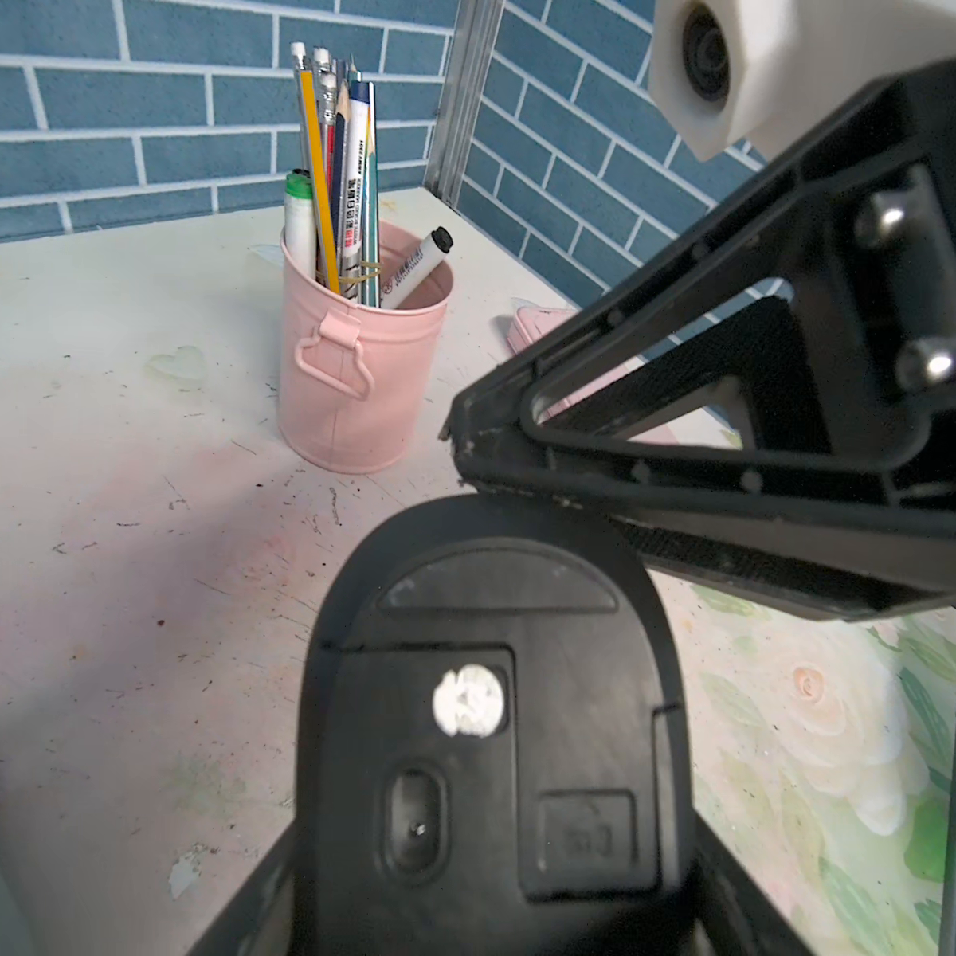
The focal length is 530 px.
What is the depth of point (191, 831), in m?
0.215
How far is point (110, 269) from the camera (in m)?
0.381
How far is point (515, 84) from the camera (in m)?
0.579
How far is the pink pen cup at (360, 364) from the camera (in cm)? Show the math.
Real span ~ 8.2 cm
Opposite edges: (282, 357), (430, 371)
Span in pixels = sqrt((430 - 282)**2 + (371 - 357)**2) = 149 px
Distance from the camera = focal length * real span / span in pixels = 530 * 8.2 / 149 = 29.2 cm
